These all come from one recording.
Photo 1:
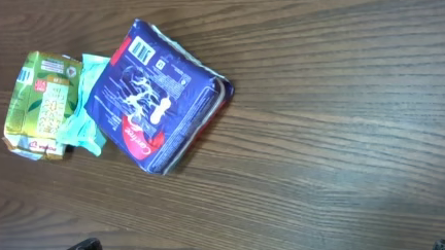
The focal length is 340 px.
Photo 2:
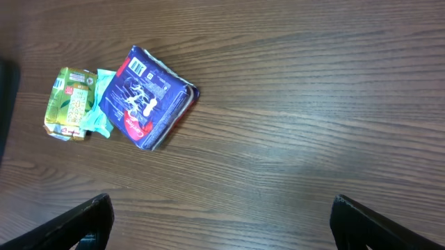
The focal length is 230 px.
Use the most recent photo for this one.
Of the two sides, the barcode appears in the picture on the left.
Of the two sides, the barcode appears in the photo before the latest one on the left.
